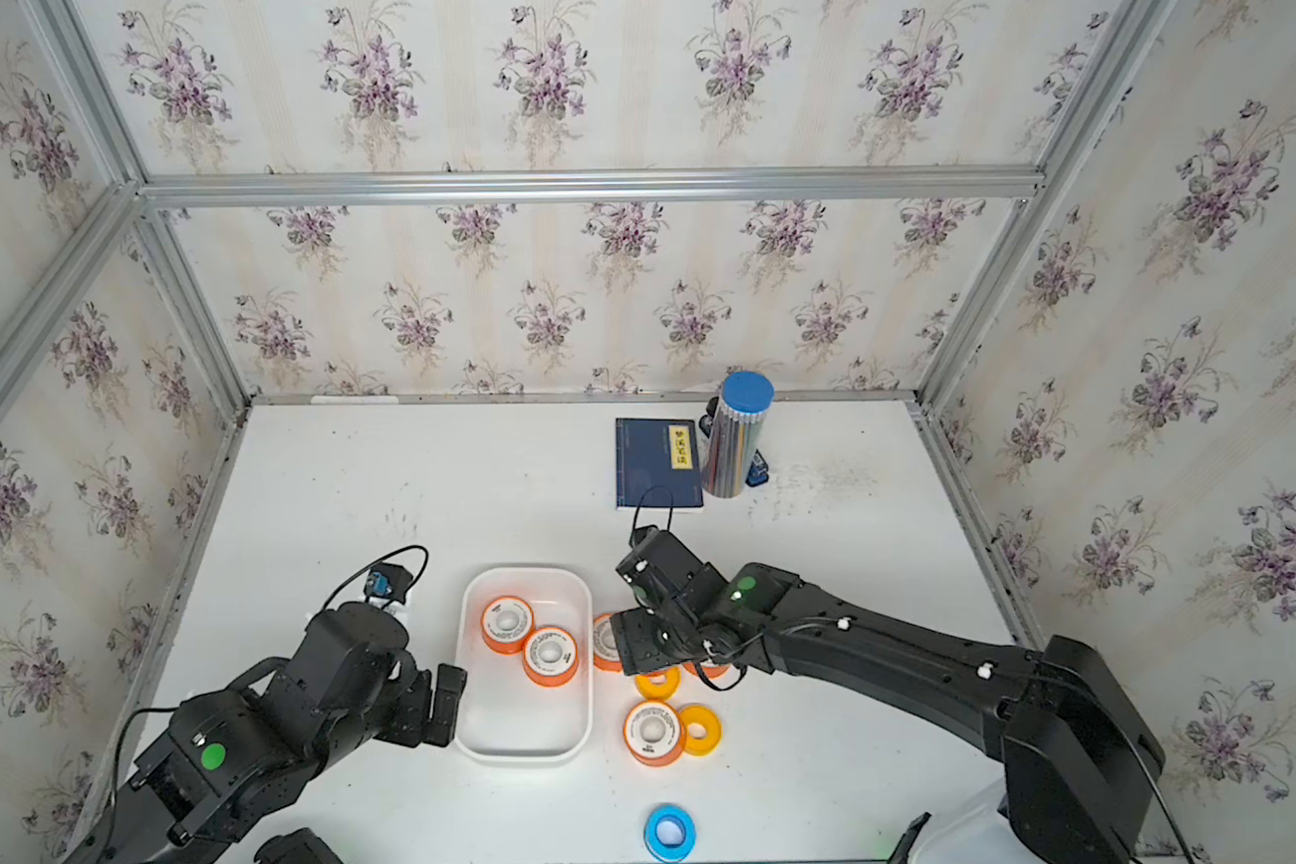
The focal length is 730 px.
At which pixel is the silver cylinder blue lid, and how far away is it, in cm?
(731, 428), 98.7 cm
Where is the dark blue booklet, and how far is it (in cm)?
(656, 459), 114.0 cm
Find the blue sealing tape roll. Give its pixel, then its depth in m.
(669, 834), 0.803 m
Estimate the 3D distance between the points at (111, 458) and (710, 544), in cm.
82.4
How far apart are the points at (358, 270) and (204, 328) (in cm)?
25.8
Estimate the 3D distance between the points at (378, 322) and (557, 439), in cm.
34.1
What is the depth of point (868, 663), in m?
0.519
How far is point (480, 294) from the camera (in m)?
1.124
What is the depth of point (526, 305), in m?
1.151
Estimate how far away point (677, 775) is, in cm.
84.5
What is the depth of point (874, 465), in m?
1.152
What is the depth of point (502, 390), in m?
1.266
